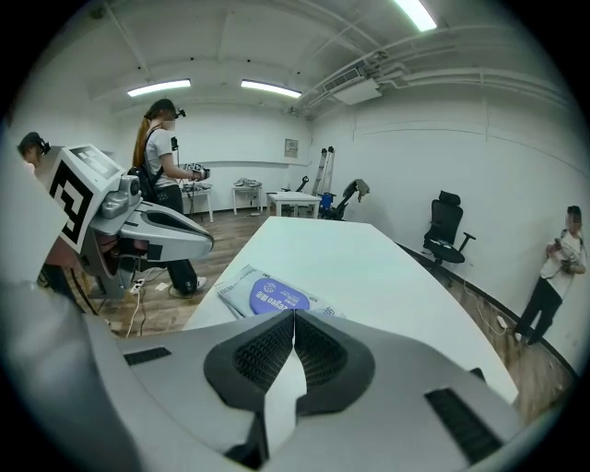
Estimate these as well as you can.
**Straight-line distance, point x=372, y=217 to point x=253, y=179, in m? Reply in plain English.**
Approximately 3.34m.

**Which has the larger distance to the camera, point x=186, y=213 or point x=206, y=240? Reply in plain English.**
Point x=186, y=213 is the farther one.

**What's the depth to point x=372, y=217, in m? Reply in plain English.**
Somewhere near 2.70m.

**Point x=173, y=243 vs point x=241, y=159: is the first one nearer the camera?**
Yes.

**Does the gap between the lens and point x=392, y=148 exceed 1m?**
Yes.

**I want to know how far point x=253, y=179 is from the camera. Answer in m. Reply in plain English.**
Looks like 3.83m.

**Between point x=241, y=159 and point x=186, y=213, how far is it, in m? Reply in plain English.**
Straight line: 2.15m.

